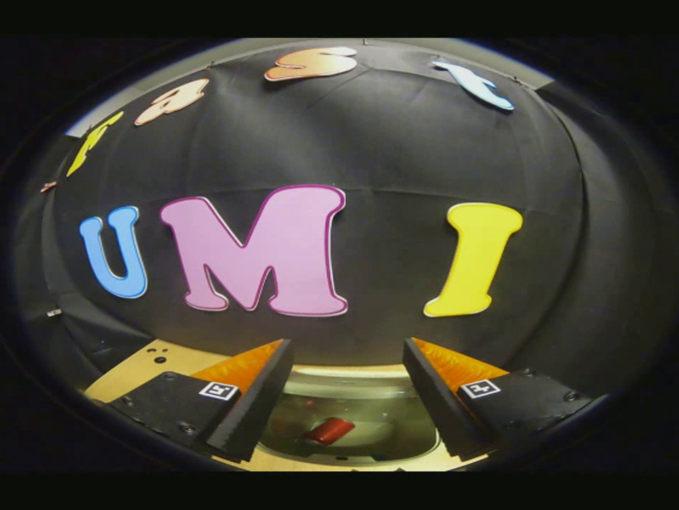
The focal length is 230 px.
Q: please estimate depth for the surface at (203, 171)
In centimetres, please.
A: 32.7 cm
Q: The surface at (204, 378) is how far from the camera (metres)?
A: 0.079 m
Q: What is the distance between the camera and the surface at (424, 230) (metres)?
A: 0.362 m
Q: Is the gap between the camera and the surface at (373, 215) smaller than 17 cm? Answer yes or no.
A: no
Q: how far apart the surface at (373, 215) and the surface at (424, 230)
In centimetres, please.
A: 9.3 cm
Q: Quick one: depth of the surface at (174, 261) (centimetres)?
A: 38.7 cm
